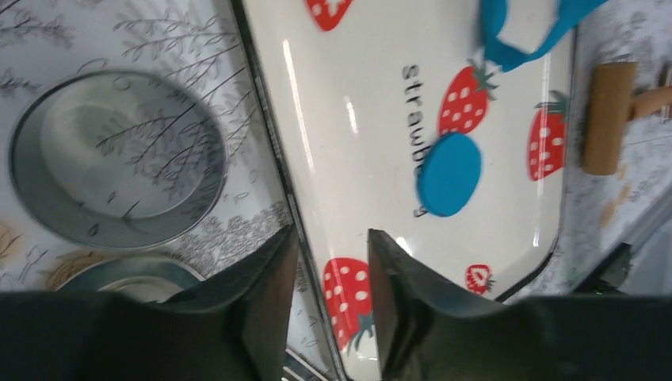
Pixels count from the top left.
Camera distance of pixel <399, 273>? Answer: That's 9.1 centimetres.
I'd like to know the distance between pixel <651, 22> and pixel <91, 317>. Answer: I'd say 51.0 centimetres.
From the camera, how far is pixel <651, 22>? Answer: Looks like 35.2 centimetres.
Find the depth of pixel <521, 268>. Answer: Estimated at 34.6 centimetres.
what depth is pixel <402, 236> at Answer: Maybe 25.2 centimetres.
